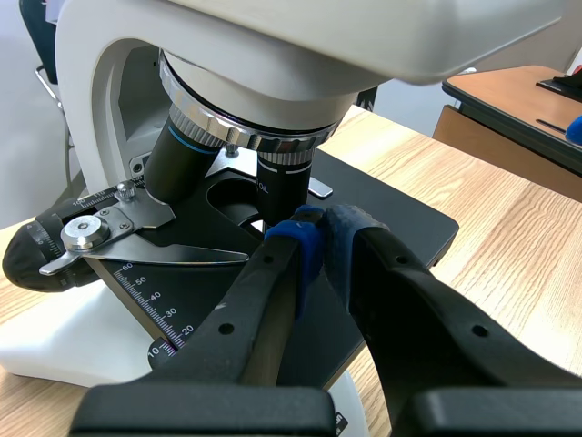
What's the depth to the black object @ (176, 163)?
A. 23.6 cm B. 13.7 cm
B
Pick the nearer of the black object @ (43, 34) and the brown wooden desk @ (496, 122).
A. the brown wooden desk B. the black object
A
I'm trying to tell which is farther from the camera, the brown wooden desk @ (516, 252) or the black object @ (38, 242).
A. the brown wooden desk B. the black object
A
